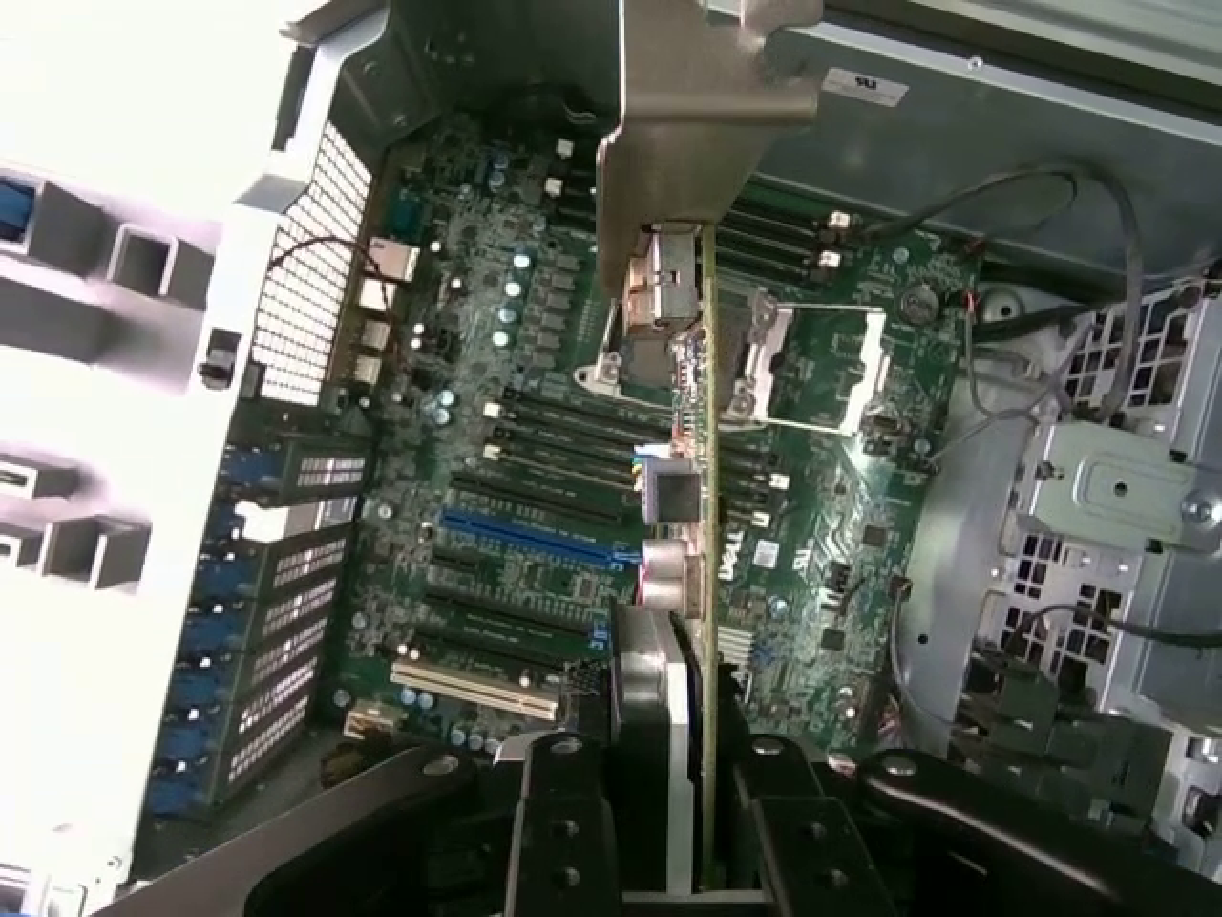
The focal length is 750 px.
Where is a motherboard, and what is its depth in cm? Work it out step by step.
Pixel: (520, 400)
Edge pixels: (371, 418), (914, 524)
Apparent span = sqrt((914 - 371)^2 + (524 - 418)^2) = 553 px
Physical span: about 29.0 cm
Depth = focal length * physical span / apparent span = 750 * 29.0 / 553 = 39.3 cm
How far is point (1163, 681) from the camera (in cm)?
32.0
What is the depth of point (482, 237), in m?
0.389
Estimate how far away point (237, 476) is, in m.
0.263
